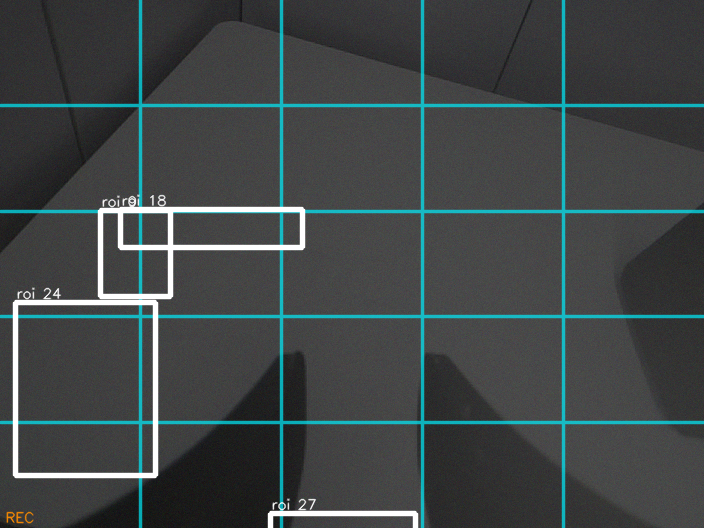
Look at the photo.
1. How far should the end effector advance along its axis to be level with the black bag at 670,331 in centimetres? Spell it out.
Twenty-five centimetres
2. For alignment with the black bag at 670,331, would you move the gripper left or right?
Right
